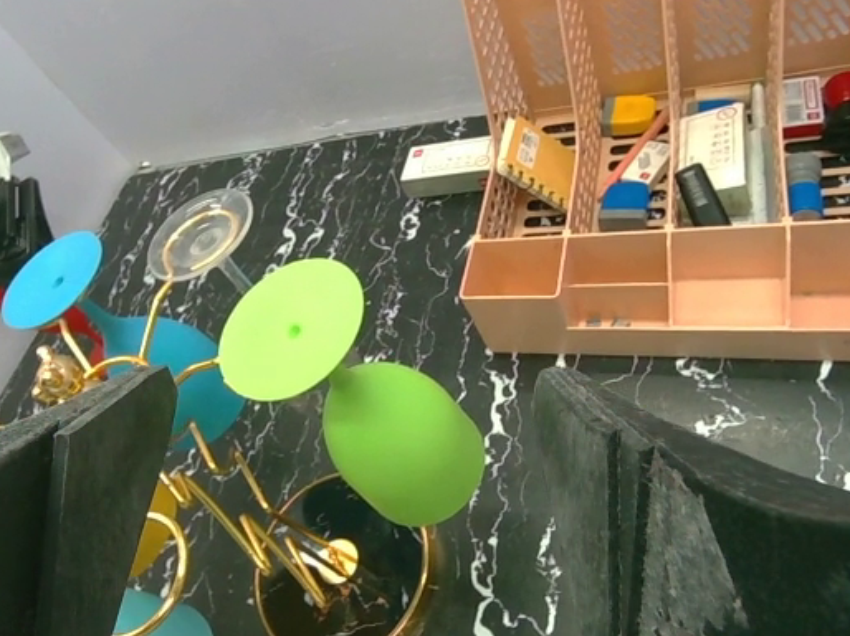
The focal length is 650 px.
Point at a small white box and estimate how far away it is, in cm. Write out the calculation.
Pixel: (445, 167)
Opposite edges: (444, 142), (449, 192)
Size in pixels = √((449 - 444)² + (192 - 142)²) = 50 px
Real size ≈ 6.0 cm
Distance from the camera = focal length · real size / size in pixels = 650 · 6.0 / 50 = 78.0 cm
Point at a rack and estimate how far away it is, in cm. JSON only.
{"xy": [670, 2], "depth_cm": 55.1}
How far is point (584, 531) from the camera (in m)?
0.117
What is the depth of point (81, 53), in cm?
94.7
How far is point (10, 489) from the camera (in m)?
0.084
